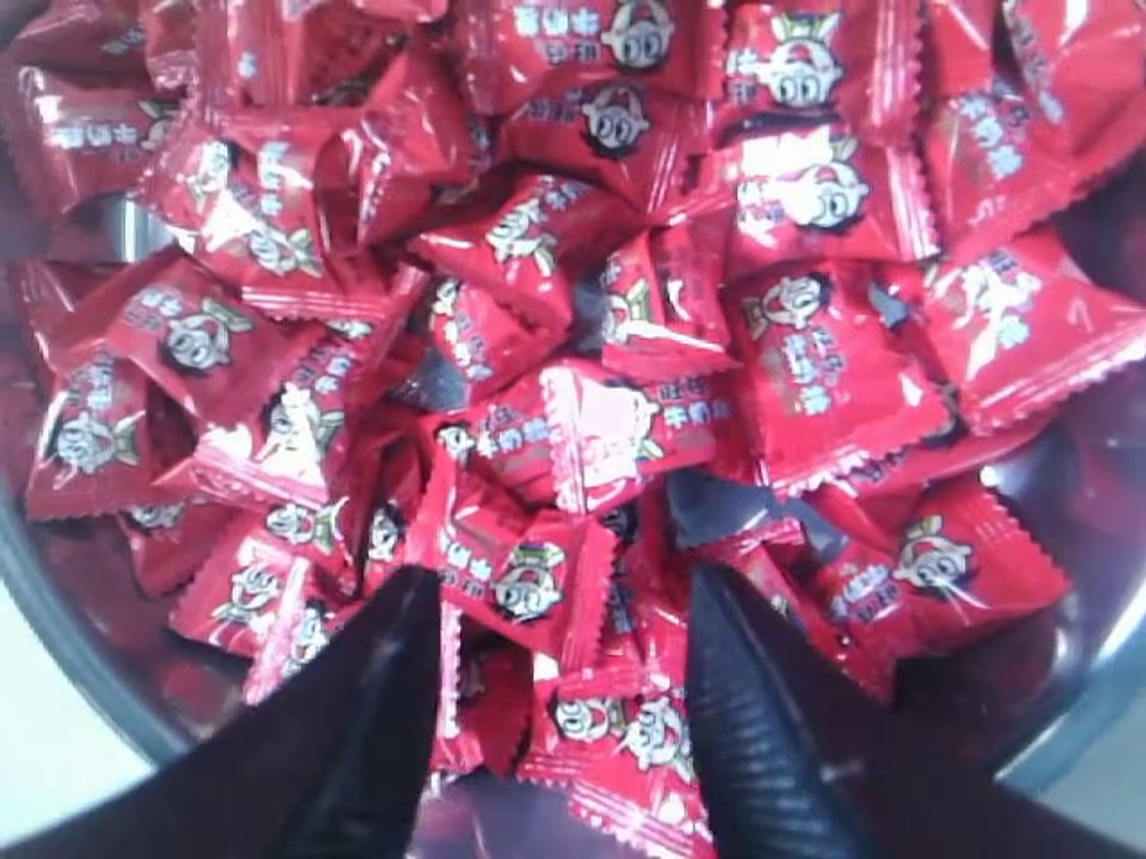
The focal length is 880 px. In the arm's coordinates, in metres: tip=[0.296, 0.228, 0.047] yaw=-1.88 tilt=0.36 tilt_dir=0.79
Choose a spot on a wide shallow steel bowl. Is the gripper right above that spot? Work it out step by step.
Wide shallow steel bowl: pixel (1025, 698)
Spot straight below the gripper: (643, 519)
Gap right in the image ~ 0.062 m
Gap up in the image ~ -0.014 m
Image right, in the arm's axes = (cos(yaw), sin(yaw)) = (cos(-1.88), sin(-1.88)) = (-0.304, -0.953)
Image up, in the arm's axes = (-sin(yaw), cos(yaw)) = (0.953, -0.304)
Move = gap right * image right + gap up * image up = 0.062 * (-0.304, -0.953) + (-0.014) * (0.953, -0.304) = (-0.032, -0.055) m
Target = tip + move = (0.296, 0.228) + (-0.032, -0.055) = (0.264, 0.173) m
Length of the move = sqrt((-0.032)**2 + (-0.055)**2) = 0.064 m
Lined up (within 0.02 m)? 0.064 >= 0.02, so no
